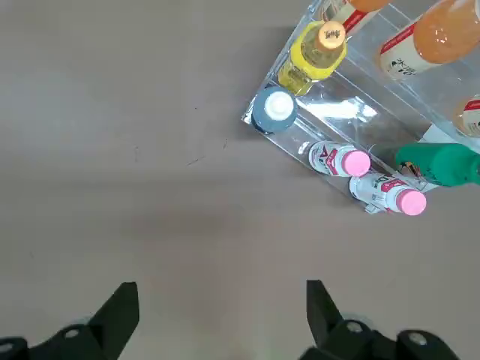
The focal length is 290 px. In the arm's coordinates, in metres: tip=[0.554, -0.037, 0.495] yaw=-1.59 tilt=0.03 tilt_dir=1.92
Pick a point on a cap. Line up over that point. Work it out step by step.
Cap: pixel (410, 200)
Spot straight below the gripper: (243, 177)
Offset right in the picture ≈ 0.259 m
Offset up in the picture ≈ -0.015 m
Picture right, in the arm's axes = (cos(yaw), sin(yaw)) = (cos(-1.59), sin(-1.59)) = (-0.019, -1.000)
Picture up, in the arm's axes = (-sin(yaw), cos(yaw)) = (1.000, -0.019)
Move = offset right · picture right + offset up · picture up = 0.259 · (-0.019, -1.000) + (-0.015) · (1.000, -0.019) = (-0.020, -0.259) m
Target = tip + move = (0.554, -0.037) + (-0.020, -0.259) = (0.534, -0.296) m
Length of the move = √((-0.020)² + (-0.259)²) = 0.260 m
Lined up already (within 0.02 m)? 0.260 ≥ 0.02, so no
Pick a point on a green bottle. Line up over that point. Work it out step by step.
Green bottle: pixel (440, 164)
Spot straight below the gripper: (243, 177)
Offset right in the picture ≈ 0.287 m
Offset up in the picture ≈ 0.042 m
Picture right, in the arm's axes = (cos(yaw), sin(yaw)) = (cos(-1.59), sin(-1.59)) = (-0.019, -1.000)
Picture up, in the arm's axes = (-sin(yaw), cos(yaw)) = (1.000, -0.019)
Move = offset right · picture right + offset up · picture up = 0.287 · (-0.019, -1.000) + 0.042 · (1.000, -0.019) = (0.037, -0.288) m
Target = tip + move = (0.554, -0.037) + (0.037, -0.288) = (0.591, -0.325) m
Length of the move = √(0.037² + (-0.288)²) = 0.290 m
Lined up already (within 0.02 m)? 0.290 ≥ 0.02, so no
